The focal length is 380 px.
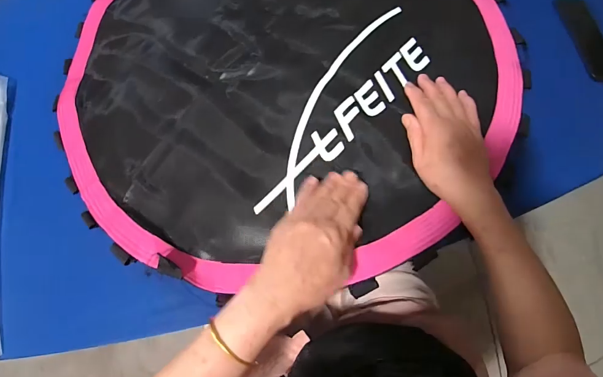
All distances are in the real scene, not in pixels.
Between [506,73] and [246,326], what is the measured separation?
46.6 centimetres

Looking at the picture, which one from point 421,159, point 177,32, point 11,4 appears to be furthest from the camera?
point 11,4

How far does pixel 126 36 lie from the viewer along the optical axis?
0.571 meters

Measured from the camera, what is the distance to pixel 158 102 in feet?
1.689

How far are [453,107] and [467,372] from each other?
1.070 ft

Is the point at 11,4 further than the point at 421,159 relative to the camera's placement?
Yes

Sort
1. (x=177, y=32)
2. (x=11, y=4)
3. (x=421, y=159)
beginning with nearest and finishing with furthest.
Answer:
(x=421, y=159), (x=177, y=32), (x=11, y=4)

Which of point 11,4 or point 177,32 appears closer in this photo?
point 177,32

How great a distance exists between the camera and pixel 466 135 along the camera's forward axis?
0.408 metres

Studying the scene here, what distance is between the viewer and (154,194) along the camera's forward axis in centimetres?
47.0

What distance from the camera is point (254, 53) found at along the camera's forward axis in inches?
20.73

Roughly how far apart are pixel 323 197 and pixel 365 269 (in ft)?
0.300

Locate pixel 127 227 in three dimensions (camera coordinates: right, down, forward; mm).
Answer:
(-223, 50, 449)

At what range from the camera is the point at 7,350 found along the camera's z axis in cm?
44.8

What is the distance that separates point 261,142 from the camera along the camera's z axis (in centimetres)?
48.1

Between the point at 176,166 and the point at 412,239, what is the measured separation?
30.9cm

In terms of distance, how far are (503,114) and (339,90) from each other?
223mm

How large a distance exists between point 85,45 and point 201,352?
22.49 inches

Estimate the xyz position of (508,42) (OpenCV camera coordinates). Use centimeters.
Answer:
(31.1, -21.6, 47.4)

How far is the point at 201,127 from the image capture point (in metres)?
0.496

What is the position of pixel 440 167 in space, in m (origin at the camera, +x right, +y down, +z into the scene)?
(0.156, -0.023, 0.403)

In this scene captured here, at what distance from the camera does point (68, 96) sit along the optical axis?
0.538m
